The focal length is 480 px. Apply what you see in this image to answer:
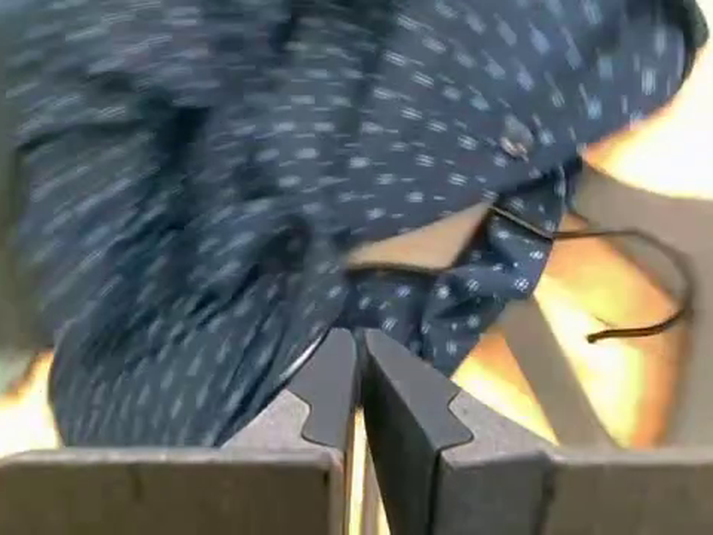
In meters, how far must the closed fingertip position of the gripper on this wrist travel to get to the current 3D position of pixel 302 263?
0.123

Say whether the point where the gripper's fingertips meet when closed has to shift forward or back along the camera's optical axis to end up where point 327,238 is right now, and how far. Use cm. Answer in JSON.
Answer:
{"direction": "forward", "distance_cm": 11.3}

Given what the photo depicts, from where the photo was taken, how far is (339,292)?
222mm

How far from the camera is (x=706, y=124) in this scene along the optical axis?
21.1 centimetres

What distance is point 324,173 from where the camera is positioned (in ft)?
0.734

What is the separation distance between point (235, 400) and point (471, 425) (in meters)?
0.181

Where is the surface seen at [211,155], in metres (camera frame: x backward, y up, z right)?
(-0.235, 0.056, -0.073)

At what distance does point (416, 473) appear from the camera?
68 mm

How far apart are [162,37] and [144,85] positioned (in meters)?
0.028

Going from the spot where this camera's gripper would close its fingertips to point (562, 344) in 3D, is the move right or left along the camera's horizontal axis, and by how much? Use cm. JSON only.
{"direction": "right", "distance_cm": 8.9}

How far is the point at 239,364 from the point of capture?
0.750 ft

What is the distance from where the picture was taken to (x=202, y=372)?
233mm

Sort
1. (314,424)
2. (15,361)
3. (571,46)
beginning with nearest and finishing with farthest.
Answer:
(314,424)
(571,46)
(15,361)

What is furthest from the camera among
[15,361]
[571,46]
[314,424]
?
[15,361]

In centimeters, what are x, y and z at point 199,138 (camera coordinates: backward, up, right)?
(-23.9, 6.5, -8.0)

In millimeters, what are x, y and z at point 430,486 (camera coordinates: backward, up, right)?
(-63, -28, 9)

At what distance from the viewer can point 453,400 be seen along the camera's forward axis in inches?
2.86

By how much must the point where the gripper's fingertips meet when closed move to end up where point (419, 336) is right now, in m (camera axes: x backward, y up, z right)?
(-0.111, -0.012, 0.027)

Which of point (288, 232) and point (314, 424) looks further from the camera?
point (288, 232)

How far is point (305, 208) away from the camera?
0.731 feet

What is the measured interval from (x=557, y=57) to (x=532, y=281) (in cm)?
9.3

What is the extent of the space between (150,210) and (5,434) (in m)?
0.242

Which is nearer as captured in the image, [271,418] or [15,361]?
[271,418]

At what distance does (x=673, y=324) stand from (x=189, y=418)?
0.721ft

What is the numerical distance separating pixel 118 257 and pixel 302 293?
0.101 m

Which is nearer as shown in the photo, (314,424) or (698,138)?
(314,424)

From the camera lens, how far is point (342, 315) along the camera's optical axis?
0.222 m
